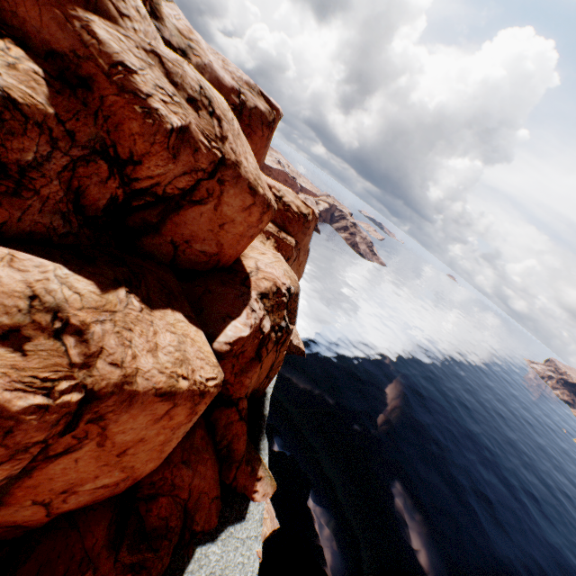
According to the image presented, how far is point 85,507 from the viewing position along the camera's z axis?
1688 centimetres

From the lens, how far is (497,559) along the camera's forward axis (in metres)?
39.5

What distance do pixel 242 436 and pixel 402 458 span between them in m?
30.6

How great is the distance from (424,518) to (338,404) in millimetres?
17146

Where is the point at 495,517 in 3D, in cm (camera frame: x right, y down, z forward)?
(3338, 3686, 4634)

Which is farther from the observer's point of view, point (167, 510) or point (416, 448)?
point (416, 448)

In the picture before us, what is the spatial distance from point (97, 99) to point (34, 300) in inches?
400

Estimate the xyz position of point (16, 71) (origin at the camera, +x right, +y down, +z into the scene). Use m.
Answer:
(-10.81, -8.62, 11.47)

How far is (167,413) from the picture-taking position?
15656 millimetres

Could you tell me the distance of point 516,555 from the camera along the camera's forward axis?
139 ft

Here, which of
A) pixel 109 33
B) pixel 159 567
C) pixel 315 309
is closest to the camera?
pixel 109 33

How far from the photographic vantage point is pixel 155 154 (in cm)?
1576

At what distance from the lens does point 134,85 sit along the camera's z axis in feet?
48.0

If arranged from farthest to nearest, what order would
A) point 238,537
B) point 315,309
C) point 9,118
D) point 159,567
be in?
point 315,309 > point 238,537 > point 159,567 > point 9,118

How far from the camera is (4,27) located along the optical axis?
11930mm

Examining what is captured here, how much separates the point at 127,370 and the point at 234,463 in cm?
1759

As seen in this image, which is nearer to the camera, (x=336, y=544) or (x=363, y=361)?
(x=336, y=544)

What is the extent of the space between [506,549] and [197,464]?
5055 centimetres

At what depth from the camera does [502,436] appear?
239 ft

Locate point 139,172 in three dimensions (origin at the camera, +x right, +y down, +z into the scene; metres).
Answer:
(-8.27, -6.46, 16.08)

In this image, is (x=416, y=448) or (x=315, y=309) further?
(x=315, y=309)

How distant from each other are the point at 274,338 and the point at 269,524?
16.8m

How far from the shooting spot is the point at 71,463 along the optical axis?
13.4 m
